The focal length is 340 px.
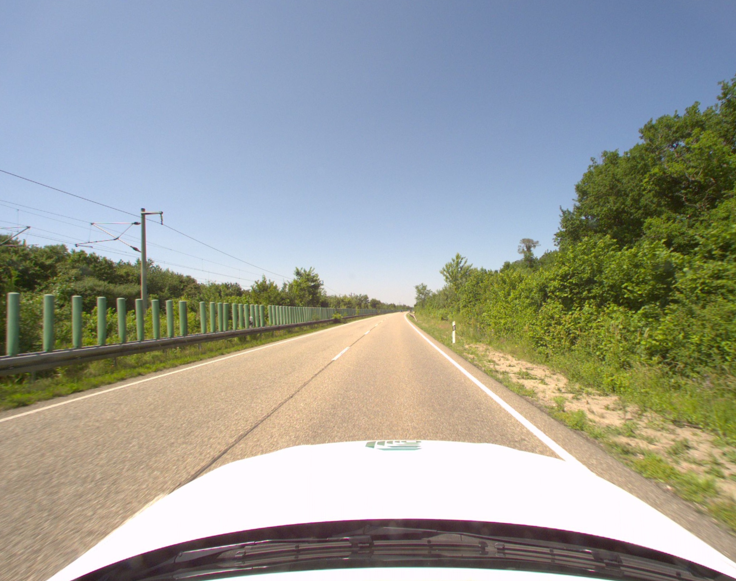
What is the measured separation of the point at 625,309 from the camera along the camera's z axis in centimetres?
864

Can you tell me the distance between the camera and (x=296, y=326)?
27.0 m

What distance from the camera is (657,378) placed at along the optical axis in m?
5.86

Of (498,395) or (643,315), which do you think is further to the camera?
(643,315)

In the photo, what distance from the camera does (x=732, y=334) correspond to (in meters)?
5.15

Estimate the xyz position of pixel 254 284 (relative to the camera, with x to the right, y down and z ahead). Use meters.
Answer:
(-10.23, -0.46, 31.98)

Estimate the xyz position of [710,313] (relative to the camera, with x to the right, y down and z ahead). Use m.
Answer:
(6.11, 0.40, 5.74)

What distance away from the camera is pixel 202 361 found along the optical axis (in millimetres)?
10876

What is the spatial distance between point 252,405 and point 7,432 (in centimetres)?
290

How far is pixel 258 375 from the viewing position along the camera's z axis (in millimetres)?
8203

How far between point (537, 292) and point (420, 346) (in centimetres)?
525

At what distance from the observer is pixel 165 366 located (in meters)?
9.69

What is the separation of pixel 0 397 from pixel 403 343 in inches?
503

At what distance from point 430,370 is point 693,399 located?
198 inches

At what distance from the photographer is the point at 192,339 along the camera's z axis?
12462 millimetres

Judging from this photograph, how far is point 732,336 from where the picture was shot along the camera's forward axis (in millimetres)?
5123

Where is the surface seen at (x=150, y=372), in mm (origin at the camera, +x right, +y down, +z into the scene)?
(-5522, 2078, 9020)

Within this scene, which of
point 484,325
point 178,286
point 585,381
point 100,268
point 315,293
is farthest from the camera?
point 178,286

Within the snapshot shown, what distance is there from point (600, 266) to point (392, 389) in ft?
24.8

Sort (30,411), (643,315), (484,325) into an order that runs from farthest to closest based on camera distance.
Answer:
(484,325), (643,315), (30,411)

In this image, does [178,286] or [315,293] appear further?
[178,286]

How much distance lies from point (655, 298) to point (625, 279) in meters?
0.97

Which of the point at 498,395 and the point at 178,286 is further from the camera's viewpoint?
the point at 178,286
